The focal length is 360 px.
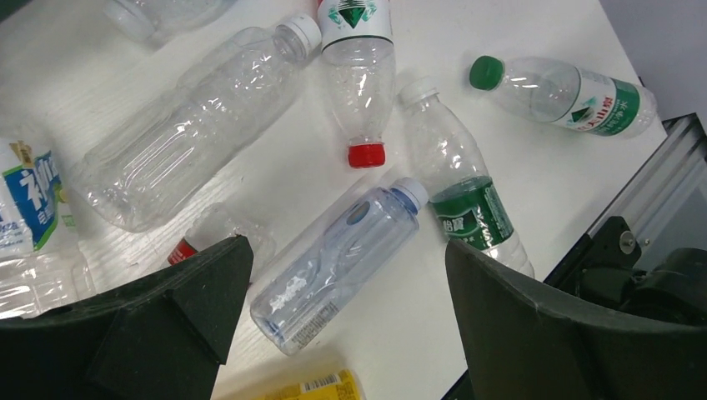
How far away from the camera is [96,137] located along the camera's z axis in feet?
0.902

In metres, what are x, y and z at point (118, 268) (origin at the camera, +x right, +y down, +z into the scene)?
(-0.188, 0.051, 0.281)

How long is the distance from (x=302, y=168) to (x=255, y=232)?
0.070m

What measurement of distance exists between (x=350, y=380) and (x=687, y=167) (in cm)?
57.0

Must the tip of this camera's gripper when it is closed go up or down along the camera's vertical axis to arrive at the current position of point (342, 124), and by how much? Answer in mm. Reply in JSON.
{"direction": "up", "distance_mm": 85}

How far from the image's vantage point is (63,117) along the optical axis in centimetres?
26.8

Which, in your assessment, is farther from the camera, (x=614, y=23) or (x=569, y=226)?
(x=614, y=23)

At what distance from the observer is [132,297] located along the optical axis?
3.25 inches

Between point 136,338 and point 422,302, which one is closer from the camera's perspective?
point 136,338

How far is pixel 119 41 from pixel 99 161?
0.343ft

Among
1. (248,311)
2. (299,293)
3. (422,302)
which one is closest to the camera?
(299,293)

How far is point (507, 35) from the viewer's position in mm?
408

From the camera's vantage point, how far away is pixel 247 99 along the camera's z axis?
28.1 cm

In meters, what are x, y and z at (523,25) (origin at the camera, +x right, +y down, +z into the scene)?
(0.192, -0.208, 0.416)

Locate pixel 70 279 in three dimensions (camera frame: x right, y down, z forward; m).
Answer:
(-0.191, 0.050, 0.237)

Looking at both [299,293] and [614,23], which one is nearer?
[299,293]

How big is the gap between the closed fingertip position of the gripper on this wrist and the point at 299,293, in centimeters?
15.8

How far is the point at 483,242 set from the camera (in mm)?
326

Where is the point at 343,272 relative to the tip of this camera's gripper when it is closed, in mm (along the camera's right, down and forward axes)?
(-8, 40, 155)

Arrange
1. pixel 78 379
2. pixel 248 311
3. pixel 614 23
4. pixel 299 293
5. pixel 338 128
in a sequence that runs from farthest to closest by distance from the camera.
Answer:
pixel 614 23 > pixel 338 128 > pixel 248 311 > pixel 299 293 > pixel 78 379

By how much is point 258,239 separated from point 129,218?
0.337ft

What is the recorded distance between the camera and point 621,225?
46.2 centimetres

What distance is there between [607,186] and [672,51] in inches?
8.32

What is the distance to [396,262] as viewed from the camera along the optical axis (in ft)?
1.189

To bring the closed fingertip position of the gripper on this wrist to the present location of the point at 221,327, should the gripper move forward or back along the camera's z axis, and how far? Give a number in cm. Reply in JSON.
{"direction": "back", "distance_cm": 3.0}

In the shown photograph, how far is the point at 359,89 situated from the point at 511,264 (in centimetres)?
20.9

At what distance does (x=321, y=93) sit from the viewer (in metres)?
0.335
